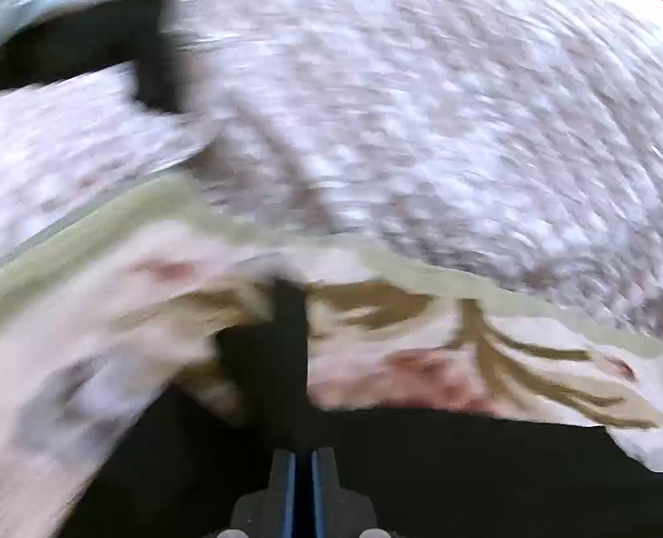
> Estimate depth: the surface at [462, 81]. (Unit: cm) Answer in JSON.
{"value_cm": 46.1}
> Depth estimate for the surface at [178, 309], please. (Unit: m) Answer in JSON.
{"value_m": 0.249}
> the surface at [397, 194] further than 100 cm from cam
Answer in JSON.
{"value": false}
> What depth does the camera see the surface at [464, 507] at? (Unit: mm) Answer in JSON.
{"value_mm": 152}
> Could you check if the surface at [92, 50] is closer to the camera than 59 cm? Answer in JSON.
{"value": true}
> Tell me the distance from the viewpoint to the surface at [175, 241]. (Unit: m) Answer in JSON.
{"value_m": 0.369}
